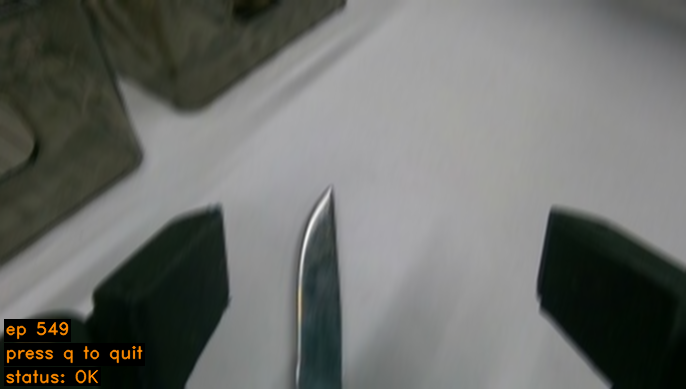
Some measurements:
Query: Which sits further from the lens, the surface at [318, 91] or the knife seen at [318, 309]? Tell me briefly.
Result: Probably the surface at [318, 91].
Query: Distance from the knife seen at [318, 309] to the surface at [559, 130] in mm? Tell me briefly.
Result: About 167mm, straight-line.
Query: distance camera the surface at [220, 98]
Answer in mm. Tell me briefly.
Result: Close to 209mm.
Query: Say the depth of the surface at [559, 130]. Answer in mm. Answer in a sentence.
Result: The surface at [559, 130] sits about 222mm away.
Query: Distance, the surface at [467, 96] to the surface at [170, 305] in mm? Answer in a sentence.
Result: I'd say 203mm.
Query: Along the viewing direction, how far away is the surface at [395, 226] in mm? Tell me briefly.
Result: 172mm, roughly.
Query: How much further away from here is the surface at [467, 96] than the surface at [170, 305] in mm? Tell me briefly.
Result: Estimated 160mm.
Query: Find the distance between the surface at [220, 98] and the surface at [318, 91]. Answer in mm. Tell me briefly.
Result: Roughly 51mm in a straight line.
